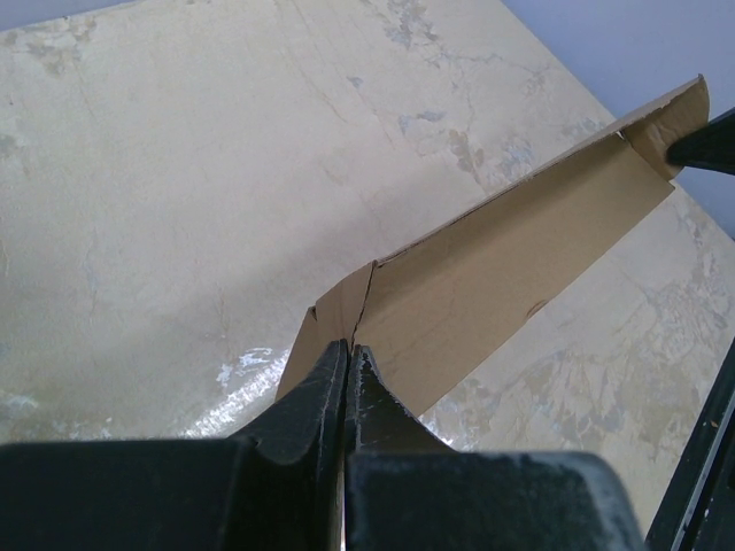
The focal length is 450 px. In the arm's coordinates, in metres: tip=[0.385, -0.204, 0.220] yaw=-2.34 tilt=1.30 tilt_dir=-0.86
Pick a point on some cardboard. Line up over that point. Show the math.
Cardboard: at (434, 307)
Where the gripper would land: (273, 429)
Gap right in the picture ≈ 0.044 m
Gap up in the picture ≈ 0.031 m
Picture right, in the arm's axes = (cos(yaw), sin(yaw)) = (cos(-2.34), sin(-2.34)) = (-0.696, -0.718)
Picture up, in the arm's axes = (-sin(yaw), cos(yaw)) = (0.718, -0.696)
Move = gap right · picture right + gap up · picture up = 0.044 · (-0.696, -0.718) + 0.031 · (0.718, -0.696) = (-0.008, -0.053) m
Target = tip + move = (0.385, -0.204) + (-0.008, -0.053) = (0.377, -0.257) m
Distance to move = √((-0.008)² + (-0.053)²) = 0.054 m
Lined up before moving (within 0.02 m)? 0.054 ≥ 0.02, so no
